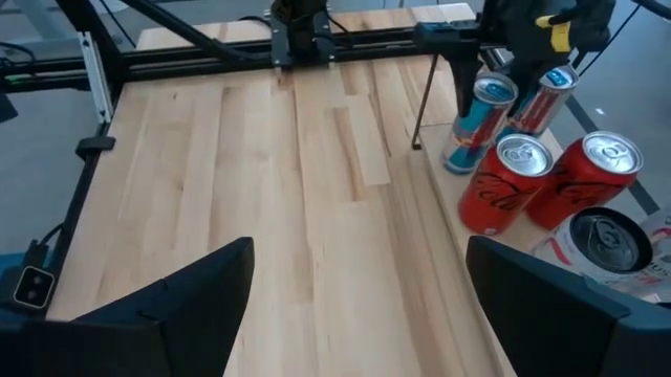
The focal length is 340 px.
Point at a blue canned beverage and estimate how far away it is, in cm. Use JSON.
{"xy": [495, 89], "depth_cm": 37.3}
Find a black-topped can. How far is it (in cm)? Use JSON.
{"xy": [598, 245], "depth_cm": 24.4}
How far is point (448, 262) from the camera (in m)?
0.449
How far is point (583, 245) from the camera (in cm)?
24.5
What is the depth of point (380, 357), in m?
0.387
